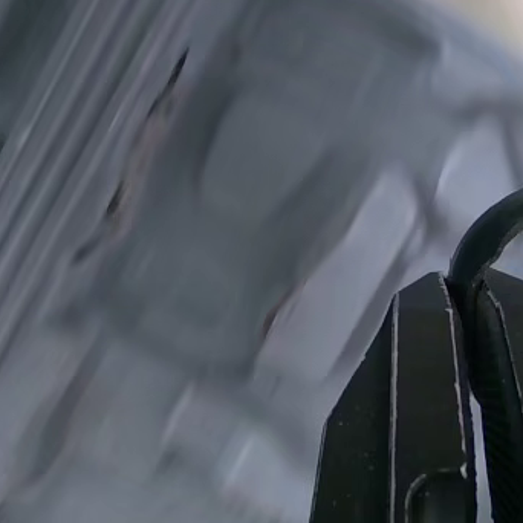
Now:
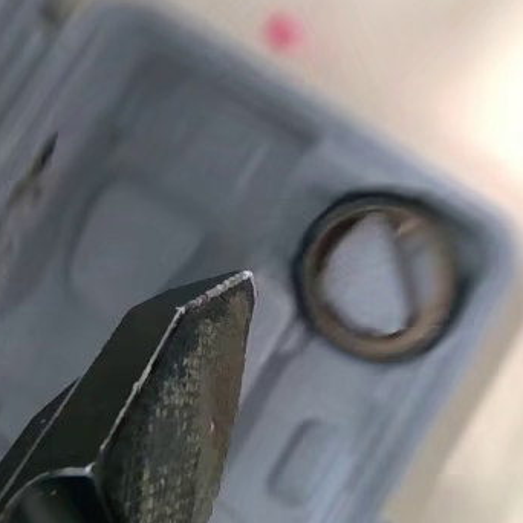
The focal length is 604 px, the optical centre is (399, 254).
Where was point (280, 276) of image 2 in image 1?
[403, 182]
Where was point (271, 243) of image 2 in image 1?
[391, 152]
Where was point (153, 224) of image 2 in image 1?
[280, 133]
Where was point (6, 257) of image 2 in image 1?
[145, 168]
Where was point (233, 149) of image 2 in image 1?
[354, 59]
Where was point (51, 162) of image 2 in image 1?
[183, 75]
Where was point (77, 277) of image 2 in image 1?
[212, 185]
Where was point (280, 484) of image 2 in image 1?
hidden
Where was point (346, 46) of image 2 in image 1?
out of view
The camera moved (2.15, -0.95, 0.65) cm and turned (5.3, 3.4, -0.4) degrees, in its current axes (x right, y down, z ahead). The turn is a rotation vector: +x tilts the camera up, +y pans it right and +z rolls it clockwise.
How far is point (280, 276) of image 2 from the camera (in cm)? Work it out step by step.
In image 1: (403, 182)
Lens distortion: small
Without the rotation = (403, 182) rotated by (-5.3, -3.4, 0.4) degrees = (368, 238)
Parallax in x = 368 − 280 = 88 px
Pixels from centre = 368 − 399 = -31 px
Depth = (focal length × move right − pixels from centre × move ahead) / parallax = (604 × 2.15 − (-31) × 0.65) / 88 = (1298.6 − (-20.15)) / 88 = 1318.75 / 88 = 15.0 cm
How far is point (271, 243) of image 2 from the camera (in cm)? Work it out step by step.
In image 1: (391, 152)
Lens distortion: small
Without the rotation = (391, 152) rotated by (-5.3, -3.4, 0.4) degrees = (356, 208)
Parallax in x = 356 − 271 = 85 px
Pixels from centre = 356 − 399 = -43 px
Depth = (focal length × move right − pixels from centre × move ahead) / parallax = (604 × 2.15 − (-43) × 0.65) / 85 = (1298.6 − (-27.95)) / 85 = 1326.55 / 85 = 15.6 cm
